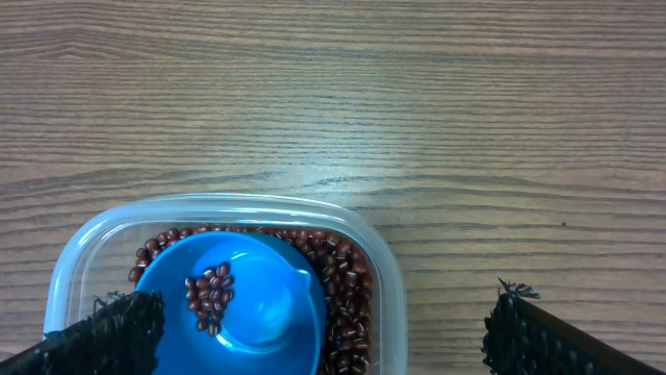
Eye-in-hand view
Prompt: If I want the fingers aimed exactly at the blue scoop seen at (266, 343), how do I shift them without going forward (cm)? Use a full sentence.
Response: To aim the arm at the blue scoop seen at (266, 343), jog it 3.4 cm left and 7.9 cm down.

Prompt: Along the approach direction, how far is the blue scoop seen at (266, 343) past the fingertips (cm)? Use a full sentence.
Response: Along where the gripper points, the separation between its tips and the blue scoop seen at (266, 343) is 5.6 cm.

